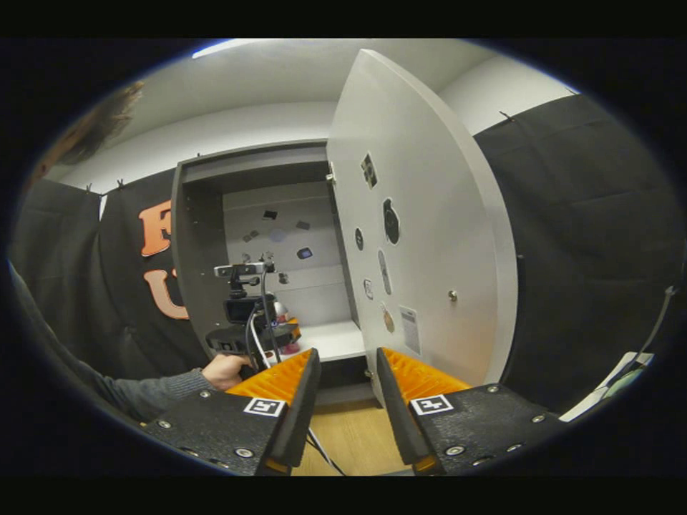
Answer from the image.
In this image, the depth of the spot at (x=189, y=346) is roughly 82 centimeters.
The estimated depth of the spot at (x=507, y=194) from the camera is 79 centimeters.
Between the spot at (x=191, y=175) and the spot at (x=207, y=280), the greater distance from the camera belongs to the spot at (x=207, y=280).
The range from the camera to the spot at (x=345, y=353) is 51 centimeters.
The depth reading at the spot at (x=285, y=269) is 79 centimeters.
